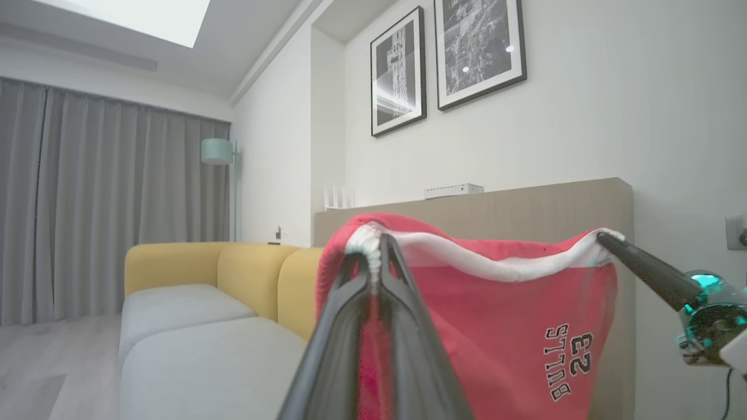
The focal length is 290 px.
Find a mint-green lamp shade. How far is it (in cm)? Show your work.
Position in the image: (216, 147)
Opposite edges: (201, 151), (233, 151)
Span in pixels = 233 - 201 = 32 px
True span: about 30.1 cm
Depth = focal length * true span / span in pixels = 290 * 30.1 / 32 = 272.8 cm
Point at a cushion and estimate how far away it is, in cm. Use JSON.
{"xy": [211, 371], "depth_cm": 80.8}
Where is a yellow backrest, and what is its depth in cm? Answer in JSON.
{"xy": [296, 280], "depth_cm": 132.3}
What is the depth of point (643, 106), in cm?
85.0
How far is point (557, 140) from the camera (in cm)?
103.5
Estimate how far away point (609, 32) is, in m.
0.913
